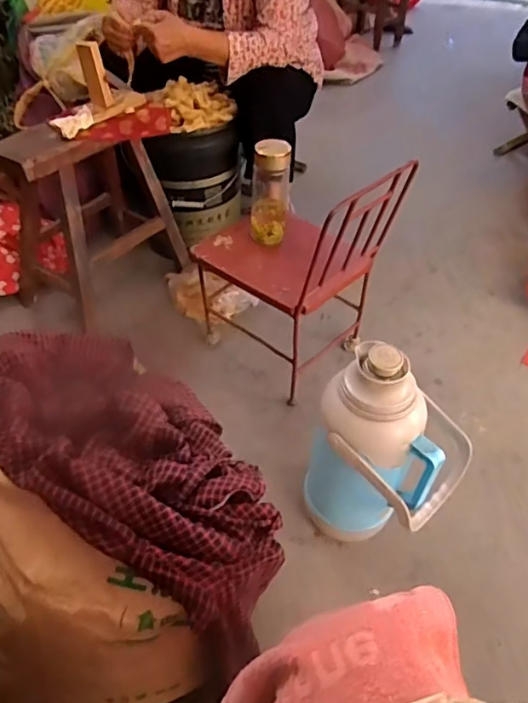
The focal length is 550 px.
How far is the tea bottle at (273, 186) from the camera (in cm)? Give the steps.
Opposite edges: (275, 139), (266, 246)
Actual size ≈ 21.2 cm
Size in pixels = √((275 − 266)² + (246 − 139)²) = 107 px
Distance from the camera = focal length × actual size ÷ size in pixels = 550 × 21.2 ÷ 107 = 109.0 cm
